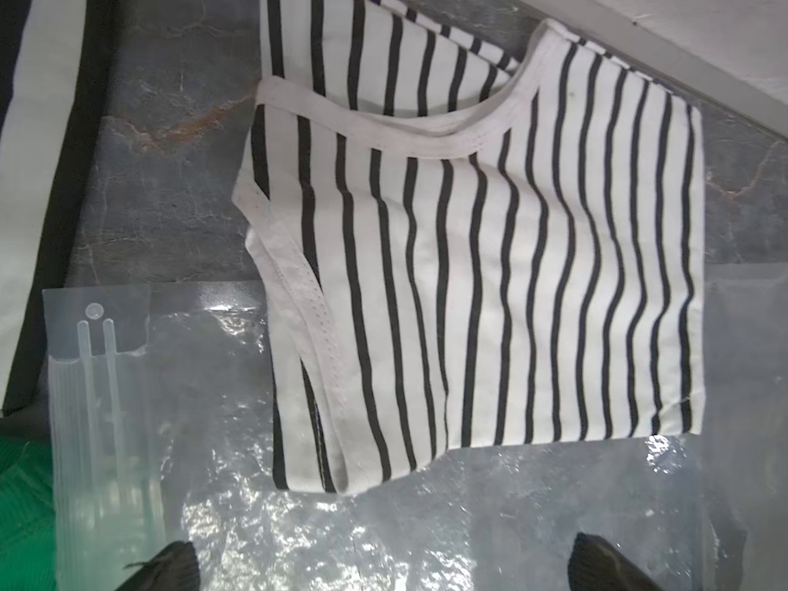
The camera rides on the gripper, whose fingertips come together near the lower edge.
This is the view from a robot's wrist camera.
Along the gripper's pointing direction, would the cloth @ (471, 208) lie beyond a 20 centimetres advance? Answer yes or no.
No
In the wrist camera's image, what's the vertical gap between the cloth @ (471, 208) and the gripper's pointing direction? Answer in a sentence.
For the arm to point straight at the cloth @ (471, 208), its up/down shift in the gripper's own frame is 5.5 centimetres up.
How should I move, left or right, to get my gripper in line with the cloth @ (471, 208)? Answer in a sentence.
For alignment with the cloth @ (471, 208), the direction of travel is right.
